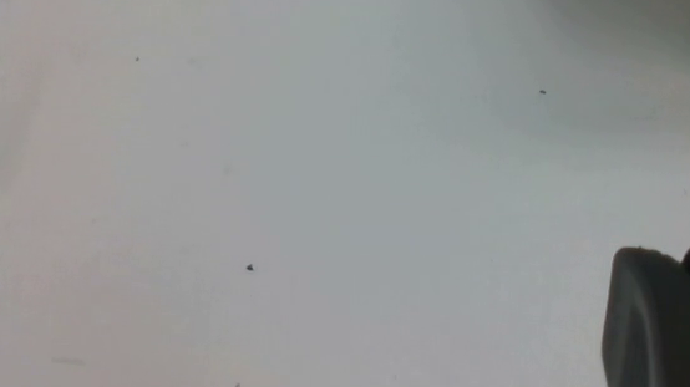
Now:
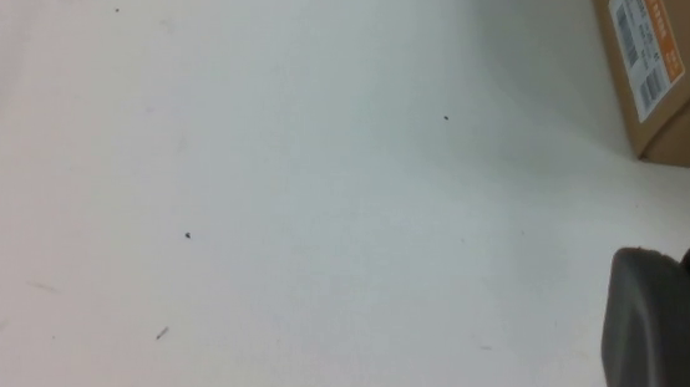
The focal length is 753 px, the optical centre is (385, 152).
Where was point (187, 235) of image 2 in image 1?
[245, 265]
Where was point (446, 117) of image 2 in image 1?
[543, 91]
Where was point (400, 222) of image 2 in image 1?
[519, 204]
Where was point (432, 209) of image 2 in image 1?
[557, 184]
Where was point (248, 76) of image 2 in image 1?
[292, 91]
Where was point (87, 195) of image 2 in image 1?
[113, 243]
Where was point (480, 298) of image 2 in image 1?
hidden
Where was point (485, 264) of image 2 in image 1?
[649, 233]
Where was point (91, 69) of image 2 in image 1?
[107, 115]
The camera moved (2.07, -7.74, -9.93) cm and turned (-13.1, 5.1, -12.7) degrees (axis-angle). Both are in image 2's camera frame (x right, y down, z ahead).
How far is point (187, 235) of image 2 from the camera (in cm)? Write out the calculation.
Same point in image 1: (245, 265)
Lens distortion: small
Corrected for the turn = (245, 265) rotated by (13.1, -5.1, 12.7) degrees = (172, 52)
Parallax in y = 52 - 235 = -183 px
Pixels from centre = 52 - 152 = -100 px
Depth = (focal length * move down - pixels from centre * move ahead) / parallax = (753 * (-7.74) - (-100) * (-9.93)) / (-183) = (-5828.22 - 993) / (-183) = -6821.22 / (-183) = 37.3 cm
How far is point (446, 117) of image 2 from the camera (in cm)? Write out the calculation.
Same point in image 1: (543, 91)
Lens distortion: small
Corrected for the turn = (543, 91) rotated by (13.1, -5.1, 12.7) degrees = (508, -54)
Parallax in y = -54 - 117 = -171 px
Pixels from centre = -54 - 152 = -206 px
Depth = (focal length * move down - pixels from centre * move ahead) / parallax = (753 * (-7.74) - (-206) * (-9.93)) / (-171) = (-5828.22 - 2045.58) / (-171) = -7873.8 / (-171) = 46.0 cm
